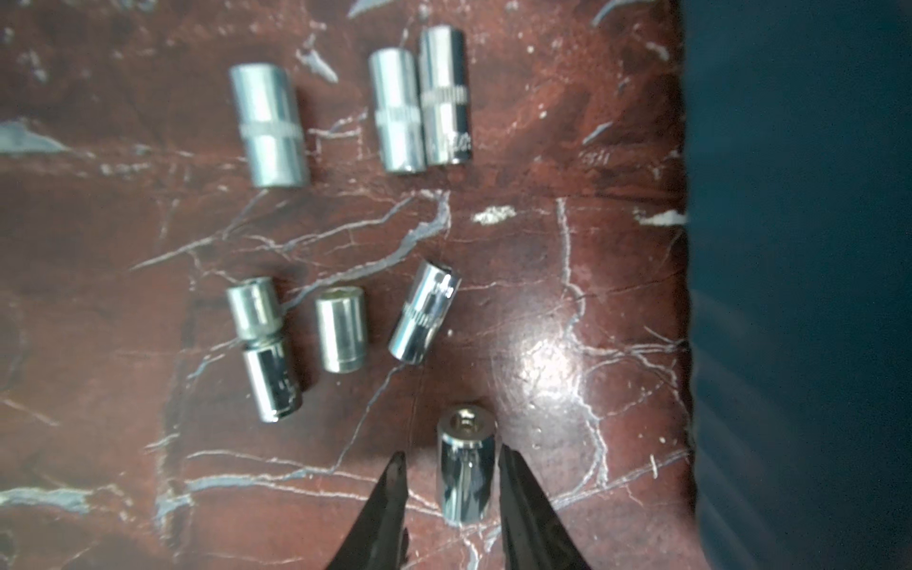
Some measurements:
Measure the gap from the fingertips to the lone socket at [467, 474]. Use centimetres. Tell me briefly.
Looks like 0.9 cm.

